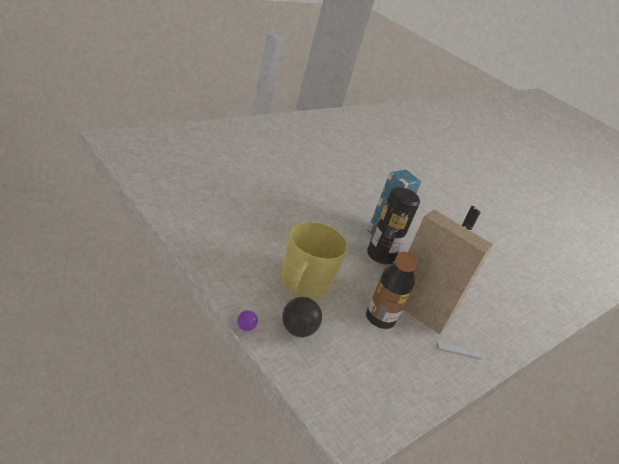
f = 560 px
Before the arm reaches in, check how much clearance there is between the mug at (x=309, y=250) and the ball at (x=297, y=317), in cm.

approximately 1.6 centimeters

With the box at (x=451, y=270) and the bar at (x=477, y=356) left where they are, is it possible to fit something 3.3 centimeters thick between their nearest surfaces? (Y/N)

N

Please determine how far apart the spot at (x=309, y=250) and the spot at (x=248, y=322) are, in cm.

approximately 19.7 centimeters

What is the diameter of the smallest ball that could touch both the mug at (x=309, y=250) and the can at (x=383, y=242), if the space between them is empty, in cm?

approximately 10.2 centimeters

